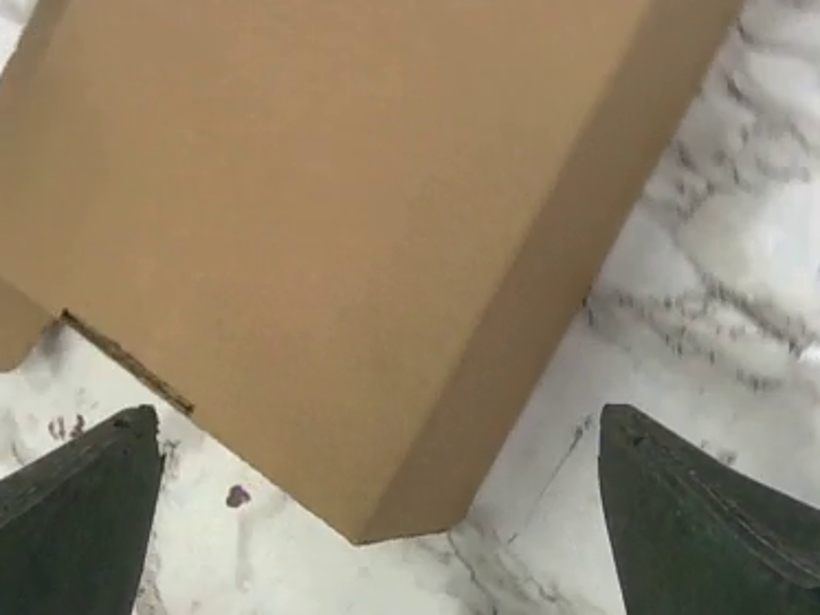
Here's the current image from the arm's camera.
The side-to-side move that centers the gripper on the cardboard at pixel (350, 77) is 9 mm left.
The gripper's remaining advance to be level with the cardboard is 113 mm.
